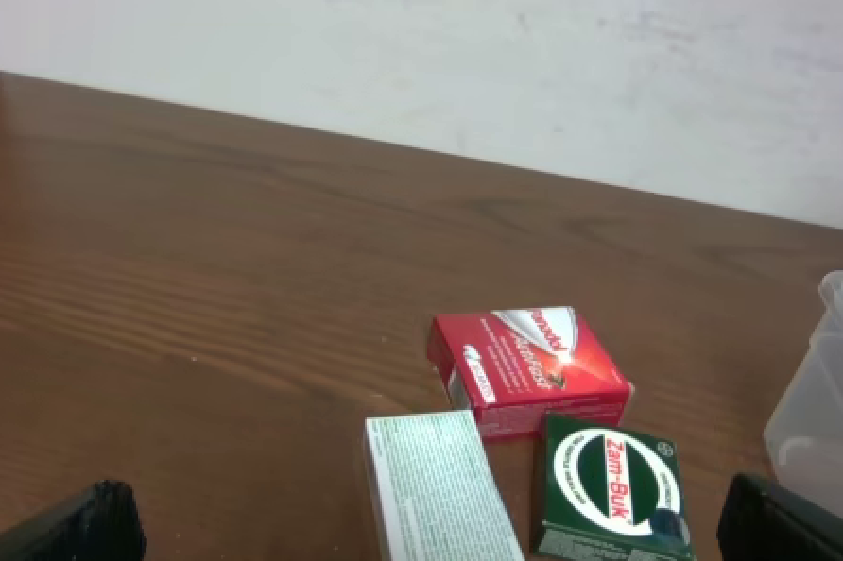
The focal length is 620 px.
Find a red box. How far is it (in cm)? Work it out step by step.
Position in the image: (522, 365)
Endpoints: (442, 378), (614, 366)
Size in pixels = √((614 - 442)² + (378 - 366)²) = 172 px
Real size ≈ 9.3 cm
Distance = focal length × real size / size in pixels = 620 × 9.3 / 172 = 33.5 cm
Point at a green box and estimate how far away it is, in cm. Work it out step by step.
Position in the image: (611, 526)
Endpoints: (537, 484), (682, 518)
Size in pixels = √((682 - 537)² + (518 - 484)²) = 149 px
Real size ≈ 6.2 cm
Distance = focal length × real size / size in pixels = 620 × 6.2 / 149 = 25.8 cm
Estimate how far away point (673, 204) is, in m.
0.583
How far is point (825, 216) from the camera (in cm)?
57.6
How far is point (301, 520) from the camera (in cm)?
26.2
